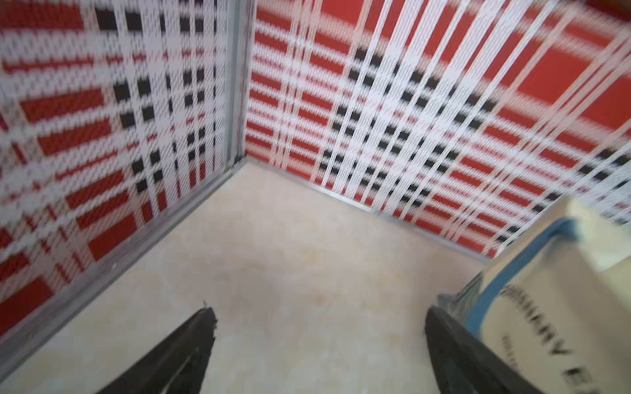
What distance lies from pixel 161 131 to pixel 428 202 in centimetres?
56.7

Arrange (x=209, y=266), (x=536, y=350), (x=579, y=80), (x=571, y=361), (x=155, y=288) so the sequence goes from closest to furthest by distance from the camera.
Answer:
(x=571, y=361), (x=536, y=350), (x=155, y=288), (x=209, y=266), (x=579, y=80)

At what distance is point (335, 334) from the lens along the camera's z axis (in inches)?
11.99

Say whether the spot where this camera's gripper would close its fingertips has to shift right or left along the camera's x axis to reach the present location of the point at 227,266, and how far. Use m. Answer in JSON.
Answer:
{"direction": "left", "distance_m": 0.137}

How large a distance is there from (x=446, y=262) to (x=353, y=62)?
0.434 metres

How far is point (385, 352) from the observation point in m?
0.305

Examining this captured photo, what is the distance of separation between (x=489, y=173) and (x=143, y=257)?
0.645m

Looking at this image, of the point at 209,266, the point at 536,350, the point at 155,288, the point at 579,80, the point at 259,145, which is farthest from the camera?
the point at 259,145

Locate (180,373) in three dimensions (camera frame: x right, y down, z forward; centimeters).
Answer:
(-5.1, 6.2, 8.3)

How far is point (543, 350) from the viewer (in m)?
0.189

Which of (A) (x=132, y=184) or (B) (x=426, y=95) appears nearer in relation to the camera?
(A) (x=132, y=184)

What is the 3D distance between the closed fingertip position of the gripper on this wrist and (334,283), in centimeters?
28.4

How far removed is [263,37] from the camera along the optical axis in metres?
0.433

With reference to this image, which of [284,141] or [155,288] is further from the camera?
[284,141]

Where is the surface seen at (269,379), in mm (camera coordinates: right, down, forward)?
(-55, 193, 248)

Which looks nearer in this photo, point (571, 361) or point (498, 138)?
point (571, 361)

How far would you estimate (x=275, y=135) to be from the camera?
21.47 inches

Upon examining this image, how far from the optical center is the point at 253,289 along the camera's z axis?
31.7 cm

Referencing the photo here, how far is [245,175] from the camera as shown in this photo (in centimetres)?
50.7

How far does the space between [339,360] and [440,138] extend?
422 mm

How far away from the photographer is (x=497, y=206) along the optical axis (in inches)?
20.00

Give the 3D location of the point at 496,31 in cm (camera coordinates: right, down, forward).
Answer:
(28.4, -24.5, 35.2)

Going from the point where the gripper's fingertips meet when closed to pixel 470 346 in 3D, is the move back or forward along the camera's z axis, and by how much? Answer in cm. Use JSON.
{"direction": "back", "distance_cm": 2.7}

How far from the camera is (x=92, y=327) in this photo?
0.239 metres

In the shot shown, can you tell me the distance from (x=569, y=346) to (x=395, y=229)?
0.345 meters

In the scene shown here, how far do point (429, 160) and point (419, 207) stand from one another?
0.396 feet

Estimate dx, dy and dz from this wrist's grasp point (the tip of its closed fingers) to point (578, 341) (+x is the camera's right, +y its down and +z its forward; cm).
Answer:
(19.7, 5.3, 7.1)
